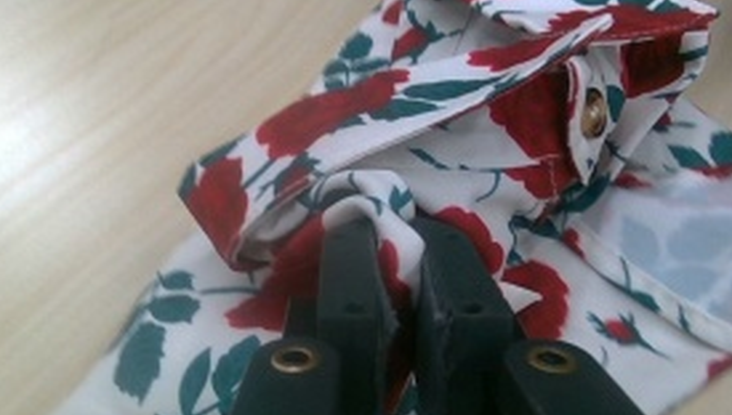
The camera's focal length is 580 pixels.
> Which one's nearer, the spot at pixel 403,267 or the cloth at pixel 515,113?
spot at pixel 403,267
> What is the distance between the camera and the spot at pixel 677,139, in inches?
9
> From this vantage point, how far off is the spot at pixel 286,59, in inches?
11
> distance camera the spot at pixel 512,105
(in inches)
6
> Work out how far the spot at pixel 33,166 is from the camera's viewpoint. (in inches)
9
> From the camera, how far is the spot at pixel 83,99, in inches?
10
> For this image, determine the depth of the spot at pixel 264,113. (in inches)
10
